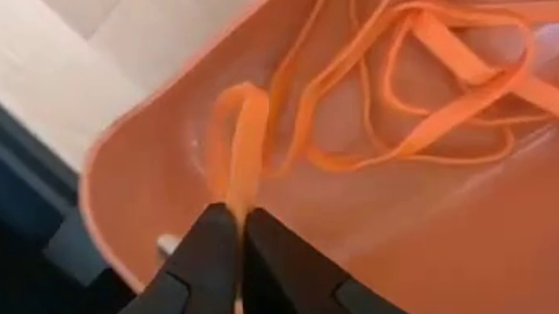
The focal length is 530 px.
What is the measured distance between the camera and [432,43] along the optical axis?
14.0cm

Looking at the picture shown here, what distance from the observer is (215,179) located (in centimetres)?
18.5

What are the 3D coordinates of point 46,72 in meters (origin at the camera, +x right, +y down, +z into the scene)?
(-0.085, -0.031, 0.181)

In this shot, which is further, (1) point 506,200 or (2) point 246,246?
(1) point 506,200

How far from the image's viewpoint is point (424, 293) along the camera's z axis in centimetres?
16.1

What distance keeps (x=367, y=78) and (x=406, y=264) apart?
5.9 cm

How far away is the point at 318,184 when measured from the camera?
0.184 meters

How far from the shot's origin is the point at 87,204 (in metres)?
0.130

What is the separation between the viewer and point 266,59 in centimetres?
16.9

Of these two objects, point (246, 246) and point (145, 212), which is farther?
point (145, 212)

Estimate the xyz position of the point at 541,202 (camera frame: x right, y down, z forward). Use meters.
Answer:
(0.071, 0.012, 0.159)

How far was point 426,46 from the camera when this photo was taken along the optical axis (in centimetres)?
15.3

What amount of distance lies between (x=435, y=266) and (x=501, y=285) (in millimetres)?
21

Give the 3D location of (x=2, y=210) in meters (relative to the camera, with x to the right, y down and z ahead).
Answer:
(-0.115, 0.023, 0.206)

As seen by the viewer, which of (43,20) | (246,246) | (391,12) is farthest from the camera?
(43,20)

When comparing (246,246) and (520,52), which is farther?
(520,52)

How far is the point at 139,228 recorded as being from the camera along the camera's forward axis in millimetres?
146

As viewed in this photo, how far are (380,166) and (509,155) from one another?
0.122ft

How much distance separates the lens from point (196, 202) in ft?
0.578

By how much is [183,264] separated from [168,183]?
0.303ft

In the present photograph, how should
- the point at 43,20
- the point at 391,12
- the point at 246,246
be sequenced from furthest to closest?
the point at 43,20
the point at 391,12
the point at 246,246

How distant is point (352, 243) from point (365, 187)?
0.021 metres

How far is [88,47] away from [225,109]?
0.176 feet
